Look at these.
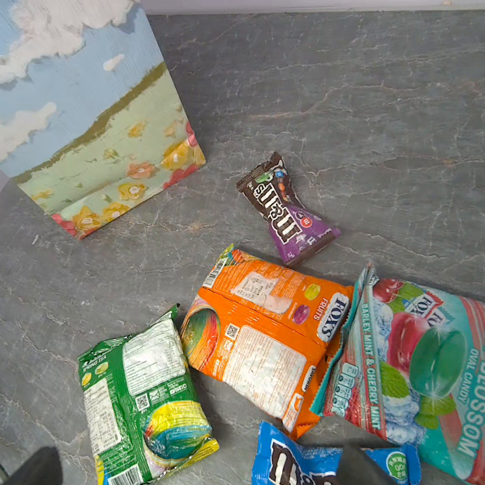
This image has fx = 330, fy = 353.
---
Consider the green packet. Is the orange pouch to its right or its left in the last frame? right
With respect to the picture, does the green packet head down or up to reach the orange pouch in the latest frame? up
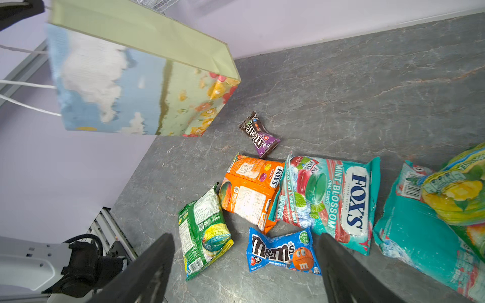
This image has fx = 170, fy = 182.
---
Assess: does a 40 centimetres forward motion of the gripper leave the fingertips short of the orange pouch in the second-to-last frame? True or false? False
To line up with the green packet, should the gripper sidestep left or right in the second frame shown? left
